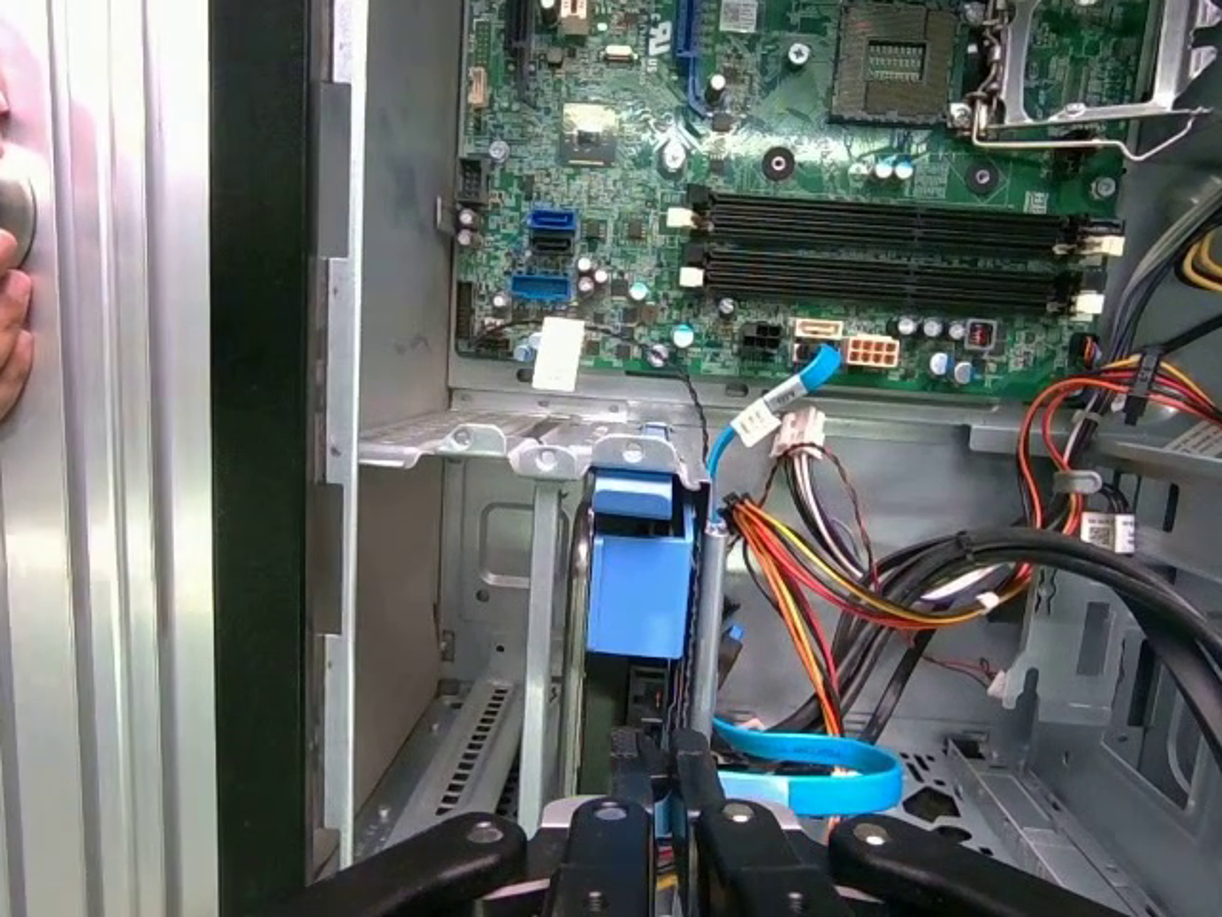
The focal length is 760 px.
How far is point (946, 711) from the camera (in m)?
0.328
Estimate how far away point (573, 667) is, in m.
0.175
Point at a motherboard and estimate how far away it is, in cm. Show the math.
Pixel: (739, 186)
Edge pixels: (459, 168), (1115, 205)
Span in the image = √((1115 - 459)² + (205 - 168)²) = 657 px
True span ≈ 24.7 cm
Depth = focal length × true span / span in the image = 760 × 24.7 / 657 = 28.6 cm
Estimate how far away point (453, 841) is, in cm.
10.1
